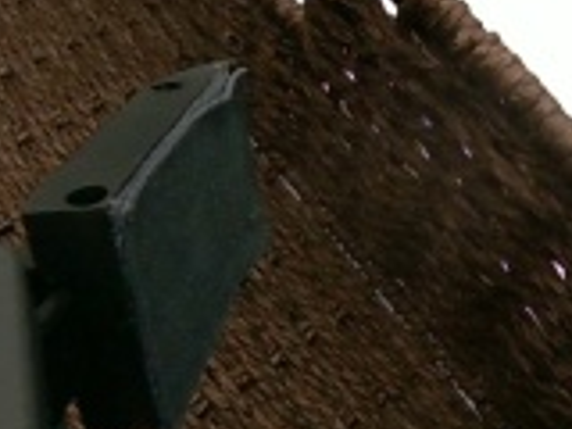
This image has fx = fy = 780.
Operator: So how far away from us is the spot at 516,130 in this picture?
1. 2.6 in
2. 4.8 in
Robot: 2
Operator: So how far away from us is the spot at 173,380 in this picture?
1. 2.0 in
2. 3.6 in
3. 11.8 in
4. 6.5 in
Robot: 2
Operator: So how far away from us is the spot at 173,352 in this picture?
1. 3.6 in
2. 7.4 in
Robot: 1
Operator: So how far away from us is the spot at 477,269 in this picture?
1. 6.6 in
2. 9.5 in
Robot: 1
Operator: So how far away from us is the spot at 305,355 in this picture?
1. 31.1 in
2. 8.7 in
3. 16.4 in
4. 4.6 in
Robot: 2
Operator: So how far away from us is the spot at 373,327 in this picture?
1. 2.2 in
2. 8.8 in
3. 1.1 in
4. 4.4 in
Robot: 2
